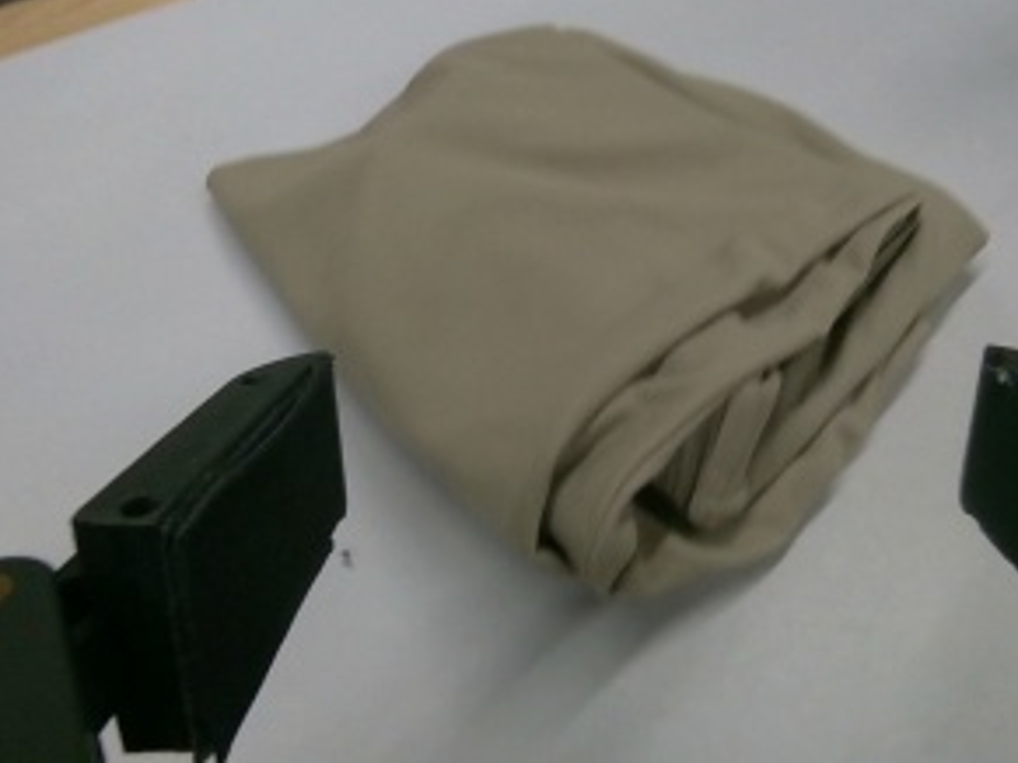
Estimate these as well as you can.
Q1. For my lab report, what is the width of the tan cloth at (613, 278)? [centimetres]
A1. 16.1 centimetres

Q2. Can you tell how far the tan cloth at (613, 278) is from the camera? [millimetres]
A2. 178 millimetres

